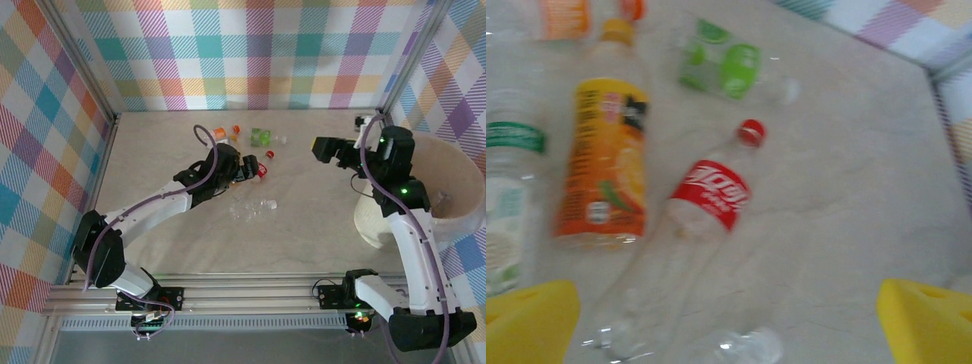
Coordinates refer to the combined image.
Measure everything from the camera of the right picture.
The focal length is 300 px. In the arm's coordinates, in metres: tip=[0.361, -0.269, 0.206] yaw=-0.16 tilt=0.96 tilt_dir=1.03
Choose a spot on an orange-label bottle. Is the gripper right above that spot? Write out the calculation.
Orange-label bottle: at (602, 170)
Spot straight below the gripper: (620, 305)
Offset right in the image ≈ -0.034 m
Offset up in the image ≈ 0.087 m
Image right, in the arm's axes = (cos(yaw), sin(yaw)) = (cos(-0.16), sin(-0.16)) = (0.987, -0.159)
Image up, in the arm's axes = (-sin(yaw), cos(yaw)) = (0.159, 0.987)
Move = offset right × image right + offset up × image up = -0.034 × (0.987, -0.159) + 0.087 × (0.159, 0.987) = (-0.020, 0.091) m
New position = tip + move = (0.361, -0.269) + (-0.020, 0.091) = (0.341, -0.178) m
Distance to move = √((-0.020)² + 0.091²) = 0.093 m
Lined up (within 0.02 m)? 0.093 ≥ 0.02, so no
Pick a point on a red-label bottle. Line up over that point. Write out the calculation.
Red-label bottle: at (712, 196)
Spot straight below the gripper: (620, 305)
Offset right in the image ≈ 0.050 m
Offset up in the image ≈ 0.081 m
Image right, in the arm's axes = (cos(yaw), sin(yaw)) = (cos(-0.16), sin(-0.16)) = (0.987, -0.159)
Image up, in the arm's axes = (-sin(yaw), cos(yaw)) = (0.159, 0.987)
Move = offset right × image right + offset up × image up = 0.050 × (0.987, -0.159) + 0.081 × (0.159, 0.987) = (0.062, 0.072) m
New position = tip + move = (0.361, -0.269) + (0.062, 0.072) = (0.423, -0.197) m
Distance to move = √(0.062² + 0.072²) = 0.095 m
Lined up before moving (within 0.02 m)? 0.095 ≥ 0.02, so no
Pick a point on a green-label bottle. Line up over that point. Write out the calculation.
Green-label bottle: at (729, 68)
Spot straight below the gripper: (620, 305)
Offset right in the image ≈ 0.069 m
Offset up in the image ≈ 0.227 m
Image right, in the arm's axes = (cos(yaw), sin(yaw)) = (cos(-0.16), sin(-0.16)) = (0.987, -0.159)
Image up, in the arm's axes = (-sin(yaw), cos(yaw)) = (0.159, 0.987)
Move = offset right × image right + offset up × image up = 0.069 × (0.987, -0.159) + 0.227 × (0.159, 0.987) = (0.104, 0.213) m
New position = tip + move = (0.361, -0.269) + (0.104, 0.213) = (0.465, -0.056) m
Distance to move = √(0.104² + 0.213²) = 0.237 m
Lined up before moving (within 0.02 m)? 0.237 ≥ 0.02, so no
